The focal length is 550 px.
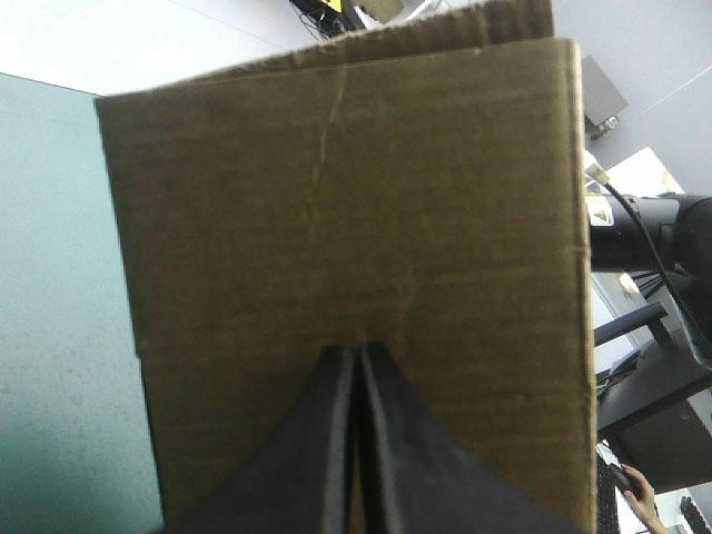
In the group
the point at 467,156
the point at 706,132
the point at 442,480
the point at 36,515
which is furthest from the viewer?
the point at 706,132

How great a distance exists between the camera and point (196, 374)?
0.130m

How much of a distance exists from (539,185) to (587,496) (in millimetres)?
70

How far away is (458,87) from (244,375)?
80 mm

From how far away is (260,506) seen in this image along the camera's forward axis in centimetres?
6.3

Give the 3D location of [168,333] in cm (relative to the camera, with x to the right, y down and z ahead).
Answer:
(-4.3, 2.2, 13.0)

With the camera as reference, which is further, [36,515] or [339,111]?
[36,515]

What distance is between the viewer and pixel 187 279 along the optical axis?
0.416 ft

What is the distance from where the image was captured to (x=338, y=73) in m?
0.114

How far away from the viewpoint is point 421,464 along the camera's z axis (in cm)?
7.3

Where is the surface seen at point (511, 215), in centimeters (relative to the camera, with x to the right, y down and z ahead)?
(3.3, -0.5, 11.5)

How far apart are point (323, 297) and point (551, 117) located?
0.061 meters

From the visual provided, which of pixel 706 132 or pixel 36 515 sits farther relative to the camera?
pixel 706 132

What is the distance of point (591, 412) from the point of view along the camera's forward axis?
0.120 m

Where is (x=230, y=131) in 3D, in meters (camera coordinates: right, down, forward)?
(-0.026, -0.023, 0.119)

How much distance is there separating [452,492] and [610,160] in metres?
2.549

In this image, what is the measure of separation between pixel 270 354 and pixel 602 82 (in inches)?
101.69

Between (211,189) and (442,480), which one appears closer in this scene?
(442,480)

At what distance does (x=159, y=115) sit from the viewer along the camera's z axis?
4.77 inches

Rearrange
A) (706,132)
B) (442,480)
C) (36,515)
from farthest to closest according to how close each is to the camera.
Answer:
(706,132) → (36,515) → (442,480)

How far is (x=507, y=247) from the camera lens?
0.116m

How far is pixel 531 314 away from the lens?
118mm
